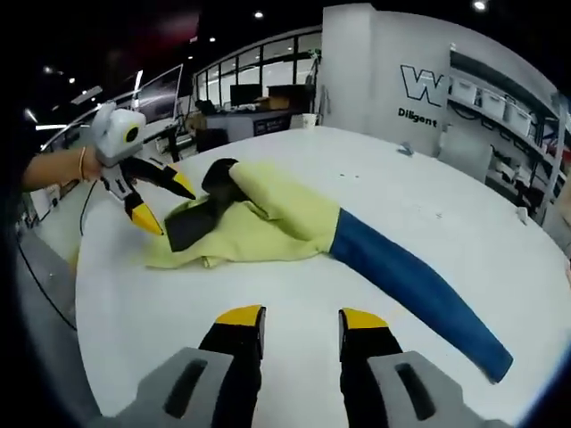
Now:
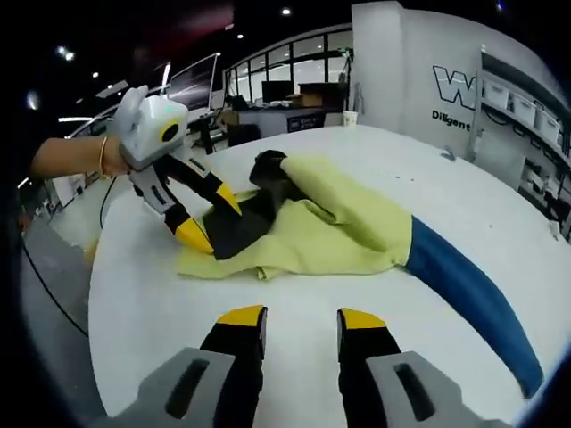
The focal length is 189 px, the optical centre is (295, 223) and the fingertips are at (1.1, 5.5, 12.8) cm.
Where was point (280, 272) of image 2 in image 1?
[221, 260]
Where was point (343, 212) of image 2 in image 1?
[274, 209]
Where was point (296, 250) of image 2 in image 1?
[235, 242]
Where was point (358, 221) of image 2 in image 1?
[287, 216]
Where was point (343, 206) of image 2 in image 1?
[275, 204]
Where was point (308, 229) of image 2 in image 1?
[247, 226]
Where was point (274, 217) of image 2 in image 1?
[219, 217]
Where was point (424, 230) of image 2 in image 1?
[350, 220]
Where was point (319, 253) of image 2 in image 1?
[253, 244]
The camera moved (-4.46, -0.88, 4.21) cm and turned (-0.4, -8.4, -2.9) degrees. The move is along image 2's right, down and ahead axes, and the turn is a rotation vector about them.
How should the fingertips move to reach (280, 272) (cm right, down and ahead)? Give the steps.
In image 1: (221, 260)
Lens distortion: too large to triangulate
Depth ≈ 17.9 cm
Right of the camera = (x - centre x) · depth / focal length = (280 - 295) · 17.9 / 189 = -1.4 cm
Down from the camera = (y - centre y) · depth / focal length = (272 - 223) · 17.9 / 189 = 4.6 cm
Offset = (right, down, depth) - fingertips = (-1.4, 4.6, 17.9) - (1.1, 5.5, 12.8) = (-2.5, -0.9, 5.1) cm
Would the fingertips close on that exact spot? no
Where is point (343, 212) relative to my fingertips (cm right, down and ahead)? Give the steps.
In image 1: (274, 209)
Lens distortion: small
Corrected for the turn = (274, 209) rotated by (0.4, 8.4, 2.9) degrees = (303, 207)
Shift in x = 303 - 343 = -40 px
Pixels from centre = 303 - 295 = 8 px
Depth = (focal length · move right - pixels from centre · move ahead) / shift = (189 · (-4.46) - 8 · 4.21) / (-40) = (-842.94 - 33.68) / (-40) = -876.62 / (-40) = 21.9 cm
Right of the camera = (x - centre x) · depth / focal length = (343 - 295) · 21.9 / 189 = 5.6 cm
Down from the camera = (y - centre y) · depth / focal length = (212 - 223) · 21.9 / 189 = -1.3 cm
Offset = (right, down, depth) - fingertips = (5.6, -1.3, 21.9) - (1.1, 5.5, 12.8) = (4.5, -6.8, 9.1) cm
Would the fingertips close on that exact spot? no
